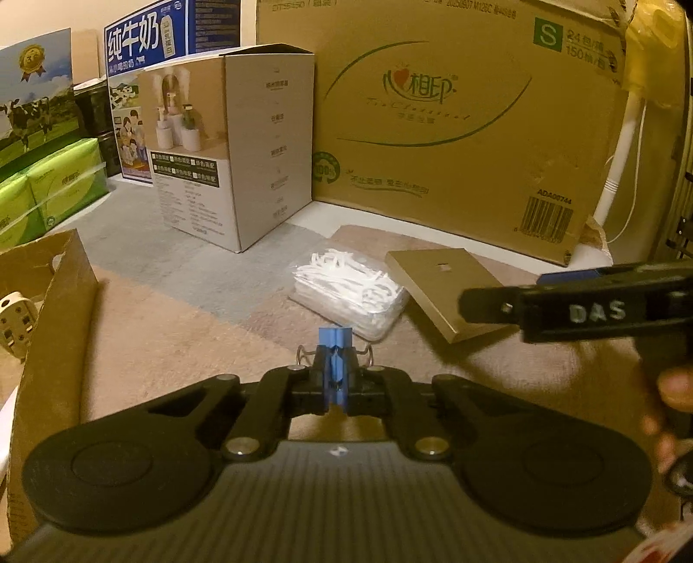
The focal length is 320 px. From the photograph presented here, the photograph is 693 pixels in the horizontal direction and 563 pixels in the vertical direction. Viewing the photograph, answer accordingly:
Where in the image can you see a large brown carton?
[455, 121]

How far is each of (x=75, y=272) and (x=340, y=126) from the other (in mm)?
294

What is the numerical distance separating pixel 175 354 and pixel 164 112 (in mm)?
213

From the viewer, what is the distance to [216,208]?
27.5cm

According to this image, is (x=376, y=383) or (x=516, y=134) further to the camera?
(x=516, y=134)

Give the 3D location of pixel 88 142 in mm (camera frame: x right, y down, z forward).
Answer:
(-370, -197, 344)

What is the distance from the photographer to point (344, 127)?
32.3cm

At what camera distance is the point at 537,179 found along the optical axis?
269mm

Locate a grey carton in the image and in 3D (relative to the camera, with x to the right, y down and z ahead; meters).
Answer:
(243,151), at (-0.080, -0.104, 0.250)

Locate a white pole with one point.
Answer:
(614, 173)

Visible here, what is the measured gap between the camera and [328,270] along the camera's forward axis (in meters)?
0.24

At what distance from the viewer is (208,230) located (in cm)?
29.8

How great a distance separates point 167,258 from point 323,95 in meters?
0.23

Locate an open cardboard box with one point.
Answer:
(56, 312)

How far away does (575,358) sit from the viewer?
0.21m

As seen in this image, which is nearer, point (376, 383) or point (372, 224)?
point (376, 383)

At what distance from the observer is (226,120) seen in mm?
219

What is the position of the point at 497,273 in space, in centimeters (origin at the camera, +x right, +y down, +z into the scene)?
(15.5, -0.2, 29.1)

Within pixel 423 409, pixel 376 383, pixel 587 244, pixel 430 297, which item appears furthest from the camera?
pixel 587 244

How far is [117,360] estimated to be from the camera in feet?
0.62

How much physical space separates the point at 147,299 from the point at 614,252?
1.03 meters

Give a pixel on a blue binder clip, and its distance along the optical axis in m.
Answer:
[334,341], 0.140 m
